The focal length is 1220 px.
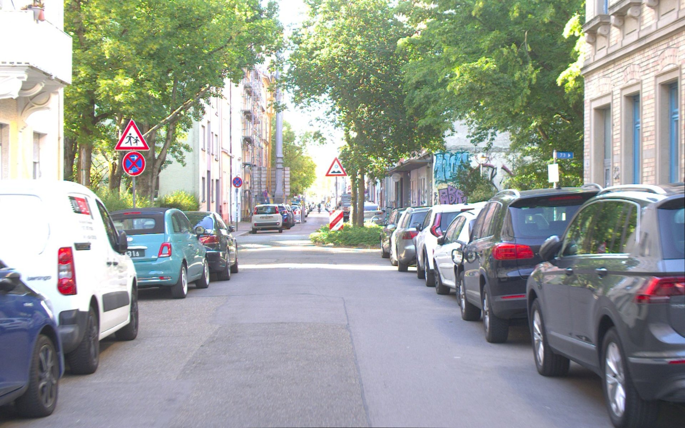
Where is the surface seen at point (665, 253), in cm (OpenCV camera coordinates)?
(207, 28, 776)

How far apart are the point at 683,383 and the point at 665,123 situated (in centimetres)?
1369

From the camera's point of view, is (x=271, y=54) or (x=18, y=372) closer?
(x=18, y=372)

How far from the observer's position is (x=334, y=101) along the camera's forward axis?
4483cm

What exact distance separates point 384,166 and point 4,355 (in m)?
37.0

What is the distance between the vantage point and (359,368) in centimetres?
1151

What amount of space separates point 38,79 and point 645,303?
55.9ft

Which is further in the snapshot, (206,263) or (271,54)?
(271,54)

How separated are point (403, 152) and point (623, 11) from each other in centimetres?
2654

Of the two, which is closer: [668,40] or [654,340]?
[654,340]

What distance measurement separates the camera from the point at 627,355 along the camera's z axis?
319 inches

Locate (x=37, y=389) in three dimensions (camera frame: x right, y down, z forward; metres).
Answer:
(-2.10, 1.24, 8.49)

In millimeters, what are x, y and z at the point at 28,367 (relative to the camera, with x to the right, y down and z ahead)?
(-2113, 1062, 8280)

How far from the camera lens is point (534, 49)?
30.5 m

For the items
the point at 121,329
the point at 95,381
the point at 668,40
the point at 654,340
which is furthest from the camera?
the point at 668,40

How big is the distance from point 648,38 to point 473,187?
29.1m

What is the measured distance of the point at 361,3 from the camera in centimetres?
4574

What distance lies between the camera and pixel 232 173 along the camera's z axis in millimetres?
76776

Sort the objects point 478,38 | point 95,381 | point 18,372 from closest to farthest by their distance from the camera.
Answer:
point 18,372 < point 95,381 < point 478,38

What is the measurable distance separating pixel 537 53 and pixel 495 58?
3.85ft

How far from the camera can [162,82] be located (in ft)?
122

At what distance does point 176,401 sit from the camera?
378 inches

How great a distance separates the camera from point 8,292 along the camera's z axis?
810 cm
